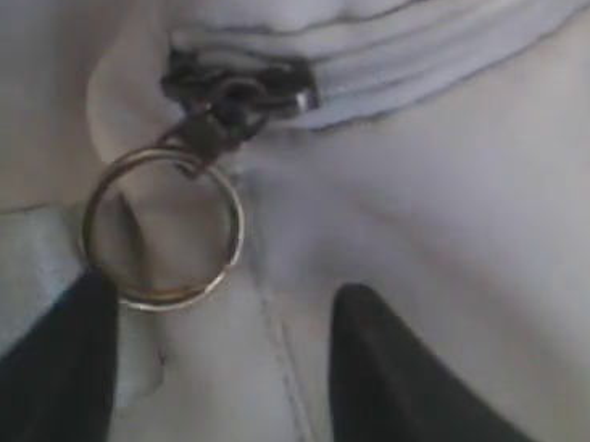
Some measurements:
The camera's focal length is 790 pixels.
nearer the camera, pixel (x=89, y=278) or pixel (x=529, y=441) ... pixel (x=529, y=441)
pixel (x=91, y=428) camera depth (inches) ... 4.1
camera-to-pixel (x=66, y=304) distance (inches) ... 4.0
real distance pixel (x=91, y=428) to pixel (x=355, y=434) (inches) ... 1.3
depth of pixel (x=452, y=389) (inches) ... 3.6
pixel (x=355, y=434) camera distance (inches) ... 4.2
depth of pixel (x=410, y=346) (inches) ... 4.0
